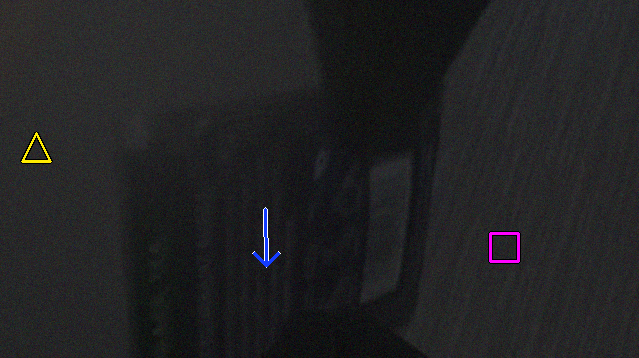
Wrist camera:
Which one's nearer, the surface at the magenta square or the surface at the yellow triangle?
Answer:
The surface at the yellow triangle.
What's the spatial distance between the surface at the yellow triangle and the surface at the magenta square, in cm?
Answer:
13.6 centimeters.
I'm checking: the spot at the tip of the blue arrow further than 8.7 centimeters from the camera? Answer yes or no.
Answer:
Yes.
